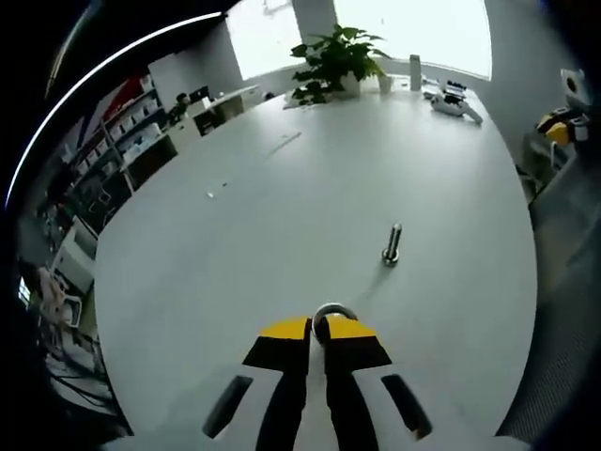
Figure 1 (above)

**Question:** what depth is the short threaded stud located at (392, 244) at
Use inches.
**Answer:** Around 7.4 inches.

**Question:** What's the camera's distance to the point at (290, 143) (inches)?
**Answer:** Around 18.4 inches.

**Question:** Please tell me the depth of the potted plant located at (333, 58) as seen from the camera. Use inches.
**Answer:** Around 22.9 inches.

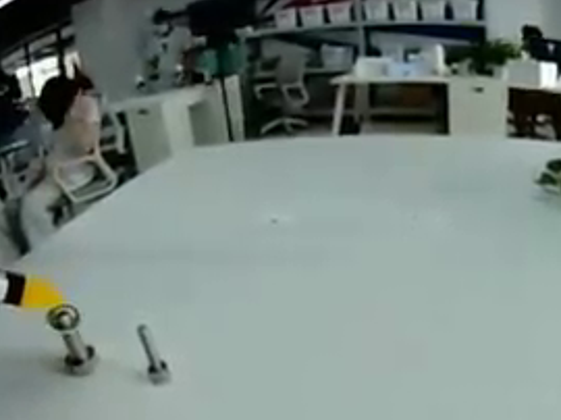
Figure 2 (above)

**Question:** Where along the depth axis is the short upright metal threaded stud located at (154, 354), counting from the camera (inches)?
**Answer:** Around 14.8 inches.

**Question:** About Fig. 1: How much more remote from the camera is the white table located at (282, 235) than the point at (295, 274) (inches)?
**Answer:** Around 1.7 inches.

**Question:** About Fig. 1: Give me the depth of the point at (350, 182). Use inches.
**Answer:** Around 12.5 inches.

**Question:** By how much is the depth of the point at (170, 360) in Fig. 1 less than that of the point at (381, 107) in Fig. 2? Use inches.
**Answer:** 187.4 inches.

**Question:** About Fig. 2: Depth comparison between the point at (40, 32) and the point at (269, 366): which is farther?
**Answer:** The point at (40, 32).

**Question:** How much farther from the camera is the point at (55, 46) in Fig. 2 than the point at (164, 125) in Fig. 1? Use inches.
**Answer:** 148.3 inches.

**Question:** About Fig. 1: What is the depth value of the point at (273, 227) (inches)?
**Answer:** Around 11.2 inches.

